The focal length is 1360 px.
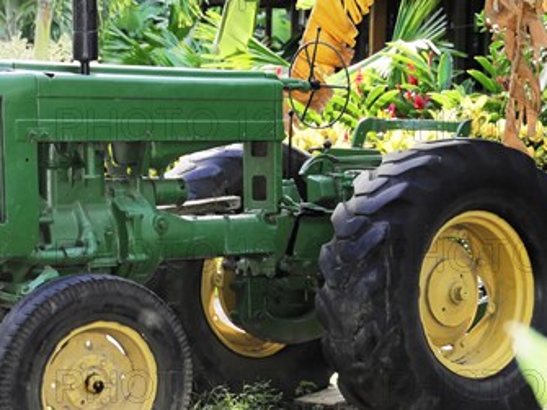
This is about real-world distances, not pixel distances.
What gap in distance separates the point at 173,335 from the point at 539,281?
1716 millimetres

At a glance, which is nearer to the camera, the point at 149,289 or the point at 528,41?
the point at 149,289

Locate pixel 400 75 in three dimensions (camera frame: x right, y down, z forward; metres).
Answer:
(1.14, -1.16, 12.24)

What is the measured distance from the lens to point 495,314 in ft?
18.9

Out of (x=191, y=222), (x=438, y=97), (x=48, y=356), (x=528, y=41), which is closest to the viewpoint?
(x=48, y=356)

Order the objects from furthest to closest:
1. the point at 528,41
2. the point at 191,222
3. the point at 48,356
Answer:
the point at 528,41, the point at 191,222, the point at 48,356

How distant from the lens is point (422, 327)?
5.20 metres

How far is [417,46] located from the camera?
1236 cm

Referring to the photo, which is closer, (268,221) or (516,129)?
(268,221)

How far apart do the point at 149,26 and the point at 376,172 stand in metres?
16.3

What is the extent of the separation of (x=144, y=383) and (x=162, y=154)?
3.44ft

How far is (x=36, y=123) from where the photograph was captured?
4806 millimetres

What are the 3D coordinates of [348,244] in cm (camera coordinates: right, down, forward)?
(28, 15, 510)

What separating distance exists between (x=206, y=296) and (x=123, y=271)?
80cm

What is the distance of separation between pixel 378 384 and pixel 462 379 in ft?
1.53

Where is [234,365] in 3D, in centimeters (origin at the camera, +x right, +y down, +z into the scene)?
(-17, 70, 598)

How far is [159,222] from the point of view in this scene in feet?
17.3

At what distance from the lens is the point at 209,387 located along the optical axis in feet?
19.5

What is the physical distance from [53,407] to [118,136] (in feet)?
3.42

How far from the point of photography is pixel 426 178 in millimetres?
5232

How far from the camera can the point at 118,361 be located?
15.6 ft

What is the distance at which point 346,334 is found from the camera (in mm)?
5027

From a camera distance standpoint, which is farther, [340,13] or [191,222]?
[340,13]
